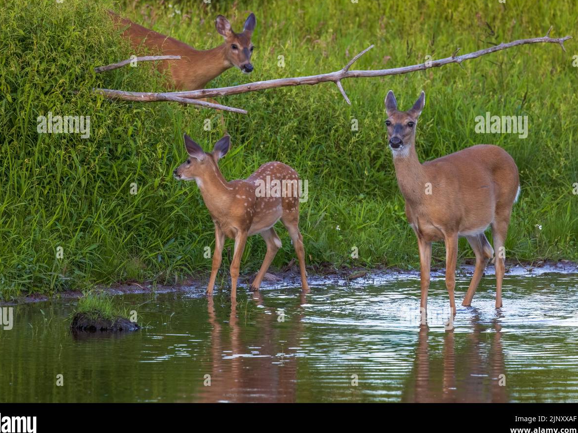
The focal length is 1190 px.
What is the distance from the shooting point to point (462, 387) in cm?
650

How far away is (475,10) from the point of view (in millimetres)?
16975

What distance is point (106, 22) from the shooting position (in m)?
11.4

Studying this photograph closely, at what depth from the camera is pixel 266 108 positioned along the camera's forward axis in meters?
12.9

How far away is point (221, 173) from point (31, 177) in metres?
1.77

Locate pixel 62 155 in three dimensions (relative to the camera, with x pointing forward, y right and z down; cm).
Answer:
(1049, -201, -54)

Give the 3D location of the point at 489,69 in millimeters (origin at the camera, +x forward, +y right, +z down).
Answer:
(15260, 2583, -1888)

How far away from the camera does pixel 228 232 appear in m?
10.2

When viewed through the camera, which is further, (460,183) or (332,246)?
(332,246)

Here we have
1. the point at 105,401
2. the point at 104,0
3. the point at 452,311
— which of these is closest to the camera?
the point at 105,401

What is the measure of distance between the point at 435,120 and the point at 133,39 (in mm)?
3492

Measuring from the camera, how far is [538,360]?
286 inches

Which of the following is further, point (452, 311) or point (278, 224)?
point (278, 224)

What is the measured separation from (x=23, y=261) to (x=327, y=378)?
12.5ft

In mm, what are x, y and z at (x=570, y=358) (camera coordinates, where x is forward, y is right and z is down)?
(7287, 1727, 870)

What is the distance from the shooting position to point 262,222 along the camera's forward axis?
10358 mm

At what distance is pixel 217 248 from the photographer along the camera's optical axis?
33.5 feet

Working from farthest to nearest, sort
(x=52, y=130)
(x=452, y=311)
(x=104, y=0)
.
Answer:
(x=104, y=0) → (x=52, y=130) → (x=452, y=311)

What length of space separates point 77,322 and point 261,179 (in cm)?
274

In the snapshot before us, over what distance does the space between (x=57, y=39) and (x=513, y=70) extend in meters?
6.54

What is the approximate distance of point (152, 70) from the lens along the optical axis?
11.7m

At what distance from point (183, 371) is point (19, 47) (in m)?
4.95

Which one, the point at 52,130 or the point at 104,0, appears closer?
the point at 52,130
